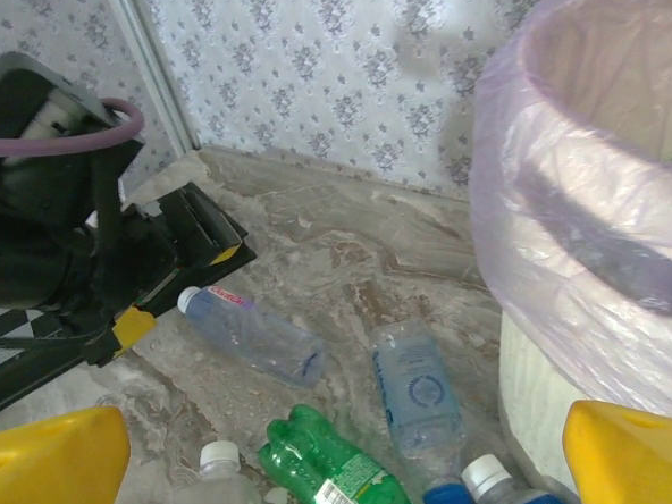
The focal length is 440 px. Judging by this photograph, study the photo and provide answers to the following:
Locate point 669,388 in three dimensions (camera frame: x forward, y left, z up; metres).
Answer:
(0.157, -0.121, -0.050)

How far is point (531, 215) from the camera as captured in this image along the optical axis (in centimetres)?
17.7

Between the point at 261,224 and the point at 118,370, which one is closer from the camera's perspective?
the point at 118,370

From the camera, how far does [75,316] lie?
282 millimetres

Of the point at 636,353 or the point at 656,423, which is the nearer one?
the point at 656,423

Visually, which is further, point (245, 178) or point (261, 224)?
point (245, 178)

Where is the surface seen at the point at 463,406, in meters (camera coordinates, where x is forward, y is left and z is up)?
(0.391, -0.114, -0.139)

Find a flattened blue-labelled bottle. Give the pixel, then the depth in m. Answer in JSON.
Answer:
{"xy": [414, 387], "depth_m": 0.350}

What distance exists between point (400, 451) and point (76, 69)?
0.71 meters

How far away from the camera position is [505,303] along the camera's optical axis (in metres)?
0.23

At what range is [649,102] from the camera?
0.989ft

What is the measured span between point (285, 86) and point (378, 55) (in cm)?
17.3

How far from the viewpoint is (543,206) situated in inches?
6.61

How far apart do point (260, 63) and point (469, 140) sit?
0.33m

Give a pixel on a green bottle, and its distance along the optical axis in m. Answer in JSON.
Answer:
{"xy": [335, 475], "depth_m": 0.307}

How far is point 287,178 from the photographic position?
715 mm

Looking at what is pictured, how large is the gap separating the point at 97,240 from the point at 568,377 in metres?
0.27

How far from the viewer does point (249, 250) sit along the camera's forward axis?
0.58 metres

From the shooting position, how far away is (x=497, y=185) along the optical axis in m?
0.19
